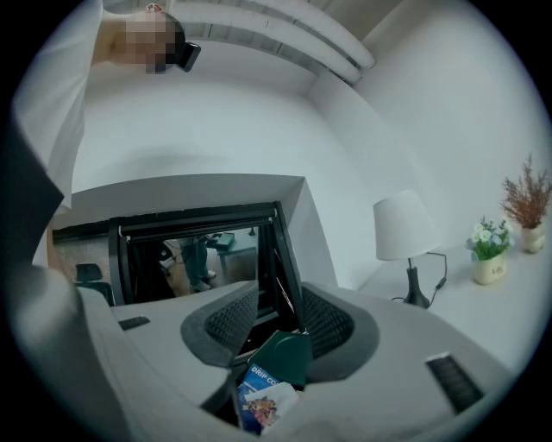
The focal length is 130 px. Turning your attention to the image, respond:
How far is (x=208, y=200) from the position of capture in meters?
0.572

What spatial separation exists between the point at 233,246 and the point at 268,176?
3.607 ft

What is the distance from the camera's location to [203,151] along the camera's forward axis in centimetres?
40.8

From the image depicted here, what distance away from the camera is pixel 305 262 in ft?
2.175

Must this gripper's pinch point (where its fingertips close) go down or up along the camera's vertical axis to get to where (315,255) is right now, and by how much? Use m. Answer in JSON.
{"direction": "down", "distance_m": 0.126}

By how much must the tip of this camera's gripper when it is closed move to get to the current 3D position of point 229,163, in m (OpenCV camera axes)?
(-0.174, -0.255, 0.334)

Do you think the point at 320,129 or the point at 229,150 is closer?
the point at 229,150

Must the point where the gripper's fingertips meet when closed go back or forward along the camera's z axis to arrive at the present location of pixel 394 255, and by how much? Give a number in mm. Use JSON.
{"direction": "forward", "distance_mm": 154}

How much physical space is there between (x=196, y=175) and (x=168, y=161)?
114mm

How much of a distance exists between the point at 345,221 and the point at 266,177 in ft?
1.480

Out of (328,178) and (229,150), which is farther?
(328,178)

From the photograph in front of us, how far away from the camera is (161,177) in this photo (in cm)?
32.1

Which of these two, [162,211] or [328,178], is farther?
[328,178]

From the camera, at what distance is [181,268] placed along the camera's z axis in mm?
1679

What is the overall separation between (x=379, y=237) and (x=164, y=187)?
727mm

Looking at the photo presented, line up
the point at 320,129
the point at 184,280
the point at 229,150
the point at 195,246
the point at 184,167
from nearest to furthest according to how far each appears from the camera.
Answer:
the point at 184,167 → the point at 229,150 → the point at 320,129 → the point at 195,246 → the point at 184,280

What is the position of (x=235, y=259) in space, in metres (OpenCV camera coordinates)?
(-0.569, 0.540, 1.620)

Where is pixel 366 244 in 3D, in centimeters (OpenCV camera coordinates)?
(50.1, 15.1, 65.9)

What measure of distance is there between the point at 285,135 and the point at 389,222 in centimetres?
65.1

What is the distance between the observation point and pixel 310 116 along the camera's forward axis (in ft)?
2.996

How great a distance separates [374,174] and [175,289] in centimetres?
268.1

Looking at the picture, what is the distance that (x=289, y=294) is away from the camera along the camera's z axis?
73.2cm

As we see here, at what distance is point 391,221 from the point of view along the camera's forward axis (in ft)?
0.924

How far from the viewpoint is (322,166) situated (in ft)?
2.286

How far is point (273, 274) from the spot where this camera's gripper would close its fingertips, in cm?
83.6

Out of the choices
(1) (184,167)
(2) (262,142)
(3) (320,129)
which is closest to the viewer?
(1) (184,167)

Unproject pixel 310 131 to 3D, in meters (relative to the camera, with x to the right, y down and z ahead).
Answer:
(0.223, -0.610, 0.800)
